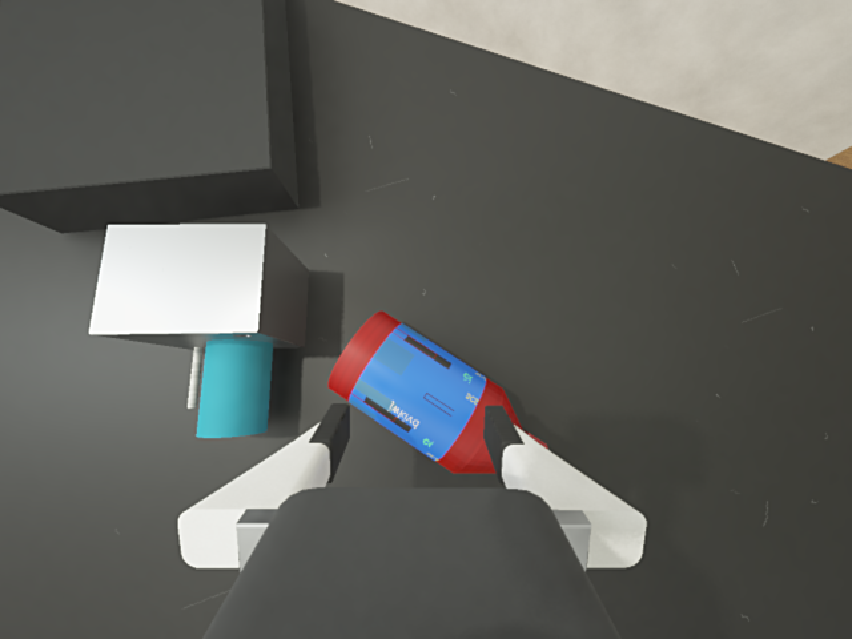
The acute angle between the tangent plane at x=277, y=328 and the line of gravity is 0°.
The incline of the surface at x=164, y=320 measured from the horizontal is 0°.
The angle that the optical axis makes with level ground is 79°.
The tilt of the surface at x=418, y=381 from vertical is 82°.
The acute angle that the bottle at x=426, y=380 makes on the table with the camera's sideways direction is 33°.
